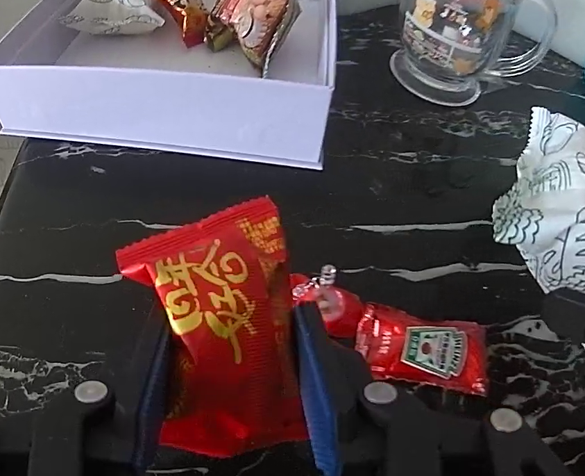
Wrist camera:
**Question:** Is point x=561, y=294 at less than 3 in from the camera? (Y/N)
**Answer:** N

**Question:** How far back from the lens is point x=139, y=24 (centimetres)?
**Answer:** 29.0 cm

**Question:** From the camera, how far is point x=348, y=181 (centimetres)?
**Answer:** 25.1 cm

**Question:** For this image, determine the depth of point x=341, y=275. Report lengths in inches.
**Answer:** 8.5 in

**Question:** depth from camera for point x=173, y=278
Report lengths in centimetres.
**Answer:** 11.0 cm

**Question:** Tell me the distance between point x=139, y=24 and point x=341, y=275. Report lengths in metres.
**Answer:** 0.246 m

